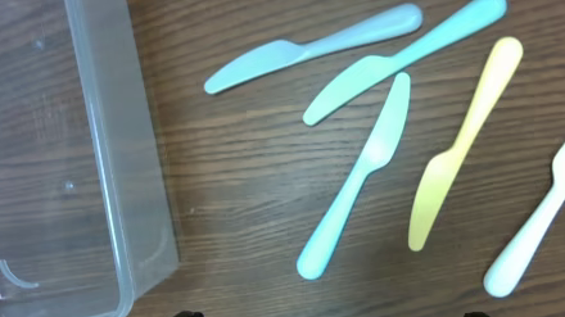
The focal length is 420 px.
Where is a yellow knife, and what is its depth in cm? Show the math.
Pixel: (506, 51)
Edges: (408, 237), (512, 38)
Span in the image = √((512 − 408)² + (237 − 38)²) = 225 px
True span ≈ 16.7 cm
Distance = focal length × true span / span in the image = 420 × 16.7 / 225 = 31.2 cm
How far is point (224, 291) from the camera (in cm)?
33.3
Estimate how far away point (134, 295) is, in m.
0.237
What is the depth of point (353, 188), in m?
0.319
